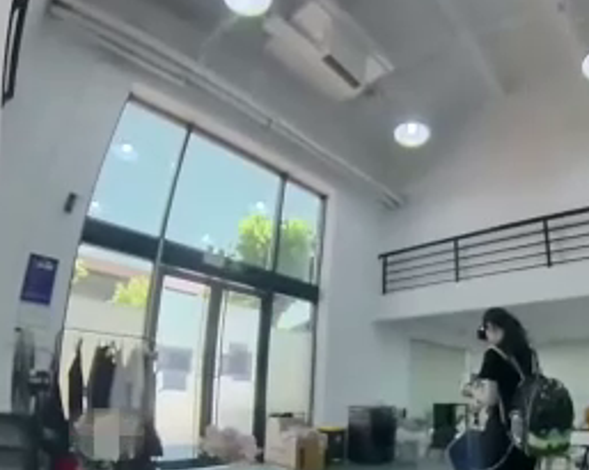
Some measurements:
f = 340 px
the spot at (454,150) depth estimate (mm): 6267
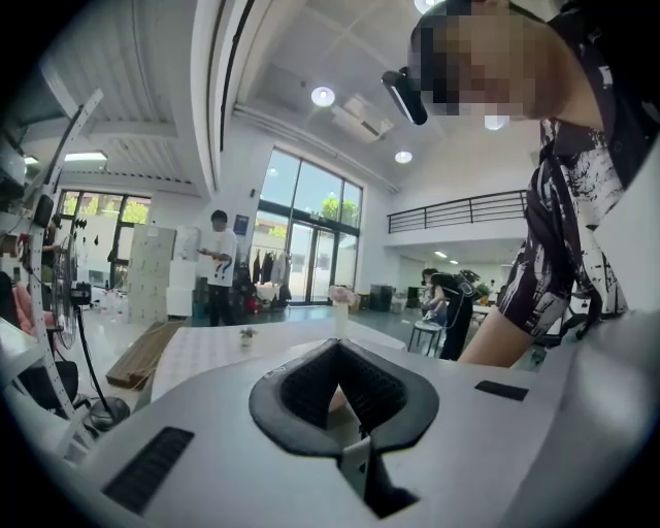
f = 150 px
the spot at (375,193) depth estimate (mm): 6013
